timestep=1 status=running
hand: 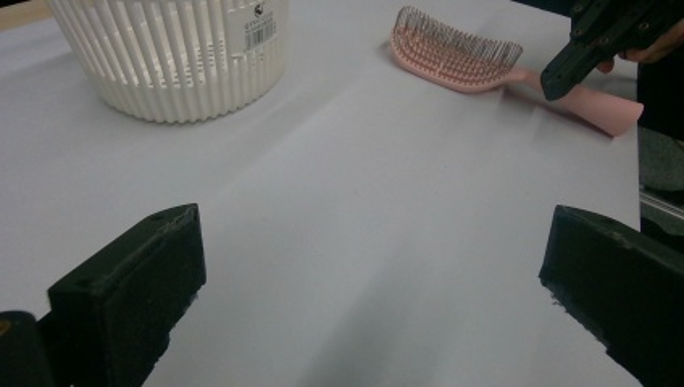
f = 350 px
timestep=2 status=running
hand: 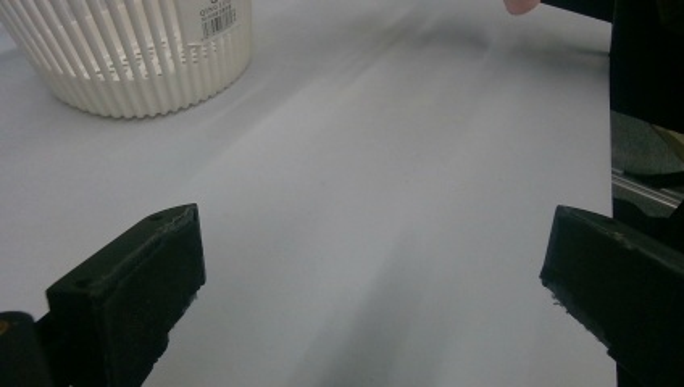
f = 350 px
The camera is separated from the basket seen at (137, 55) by 20.2 cm.
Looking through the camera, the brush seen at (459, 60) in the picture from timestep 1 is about 33.9 cm away.
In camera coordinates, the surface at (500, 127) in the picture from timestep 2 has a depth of 27.9 cm.
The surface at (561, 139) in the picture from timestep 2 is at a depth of 27.9 cm.
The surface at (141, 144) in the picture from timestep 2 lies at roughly 22.0 cm from the camera.
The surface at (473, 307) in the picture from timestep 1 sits 18.3 cm from the camera.
